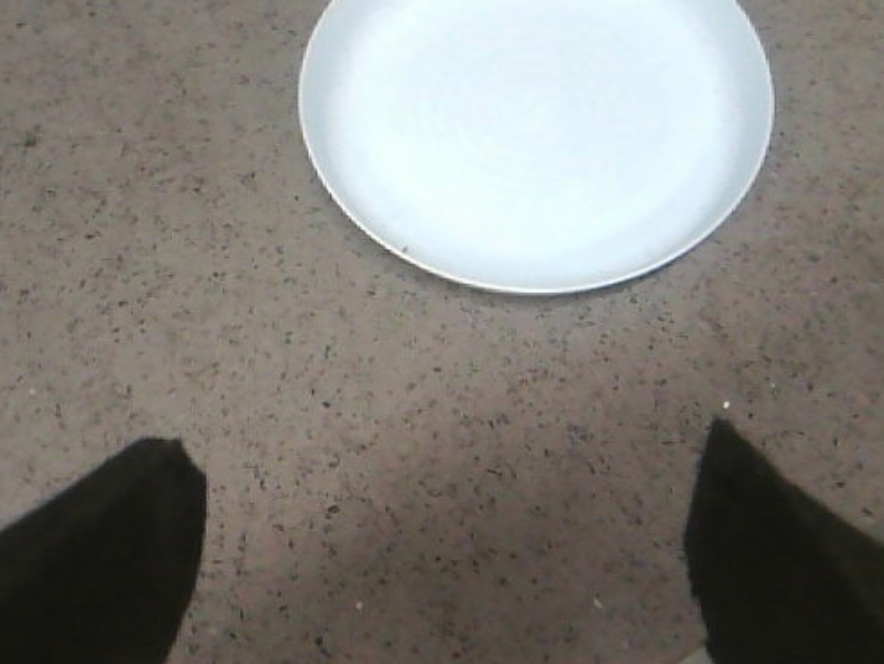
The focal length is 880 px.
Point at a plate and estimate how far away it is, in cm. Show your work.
Location: (535, 97)
Edges: (300, 104), (771, 104)
Apparent size = 771 − 300 = 471 px
Real size ≈ 18.1 cm
Distance from the camera = focal length × real size / apparent size = 880 × 18.1 / 471 = 33.8 cm
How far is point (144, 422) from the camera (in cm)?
31.0
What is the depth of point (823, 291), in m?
0.32
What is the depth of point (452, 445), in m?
0.30
